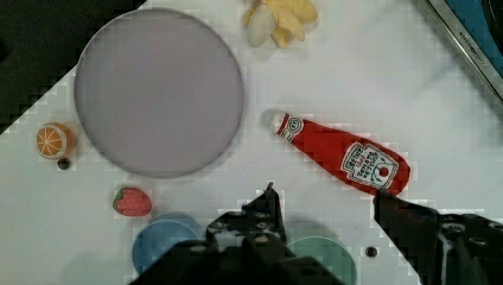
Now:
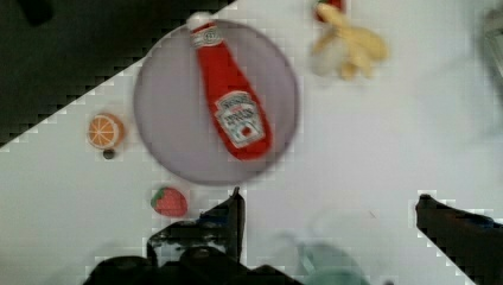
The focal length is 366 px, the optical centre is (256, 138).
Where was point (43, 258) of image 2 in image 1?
out of view
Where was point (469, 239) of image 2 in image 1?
on the gripper
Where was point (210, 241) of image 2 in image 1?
on the gripper
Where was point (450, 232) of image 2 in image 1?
on the gripper
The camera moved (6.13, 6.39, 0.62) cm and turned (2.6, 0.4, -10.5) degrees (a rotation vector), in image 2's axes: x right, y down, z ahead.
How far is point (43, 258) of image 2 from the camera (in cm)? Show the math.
Match in image 1: out of view, so can't triangulate
Depth: about 55.2 cm
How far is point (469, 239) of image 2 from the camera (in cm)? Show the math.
Match in image 1: it moves with the camera, so can't triangulate
Depth: about 13.0 cm
